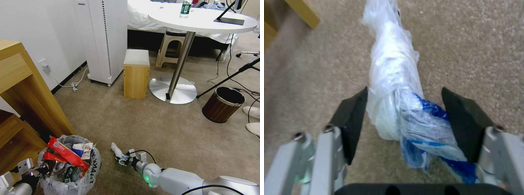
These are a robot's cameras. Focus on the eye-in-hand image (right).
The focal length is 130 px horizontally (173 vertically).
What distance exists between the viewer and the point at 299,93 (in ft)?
0.981

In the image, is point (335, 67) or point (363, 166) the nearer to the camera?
point (363, 166)

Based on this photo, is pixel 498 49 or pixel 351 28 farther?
pixel 351 28

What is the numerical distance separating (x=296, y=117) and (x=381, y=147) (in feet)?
0.683

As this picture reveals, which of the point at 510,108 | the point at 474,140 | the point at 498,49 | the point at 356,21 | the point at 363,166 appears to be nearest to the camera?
the point at 474,140

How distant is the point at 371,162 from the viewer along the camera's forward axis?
20.7 cm

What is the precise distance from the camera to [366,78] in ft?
0.797

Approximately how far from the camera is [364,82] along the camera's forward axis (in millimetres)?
243

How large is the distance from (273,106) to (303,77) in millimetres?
93

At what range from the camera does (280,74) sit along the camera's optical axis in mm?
332

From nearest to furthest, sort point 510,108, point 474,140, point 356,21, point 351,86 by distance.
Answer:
point 474,140 < point 510,108 < point 351,86 < point 356,21

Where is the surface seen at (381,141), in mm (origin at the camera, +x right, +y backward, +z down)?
(-21, -209, 54)

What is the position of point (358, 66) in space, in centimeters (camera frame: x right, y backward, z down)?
(-7.1, -25.9, -4.5)

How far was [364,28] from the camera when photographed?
0.278 meters

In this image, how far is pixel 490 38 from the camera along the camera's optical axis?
0.586 ft

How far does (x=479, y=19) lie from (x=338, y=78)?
0.850 feet

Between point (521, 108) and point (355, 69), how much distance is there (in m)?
0.254

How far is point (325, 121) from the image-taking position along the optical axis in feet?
0.822

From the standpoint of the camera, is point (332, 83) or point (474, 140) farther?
point (332, 83)

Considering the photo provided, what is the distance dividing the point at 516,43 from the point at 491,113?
0.077m

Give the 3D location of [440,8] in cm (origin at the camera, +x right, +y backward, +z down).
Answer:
(7.9, -22.2, -11.3)

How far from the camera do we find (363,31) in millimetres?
280

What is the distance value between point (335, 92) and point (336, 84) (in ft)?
0.044
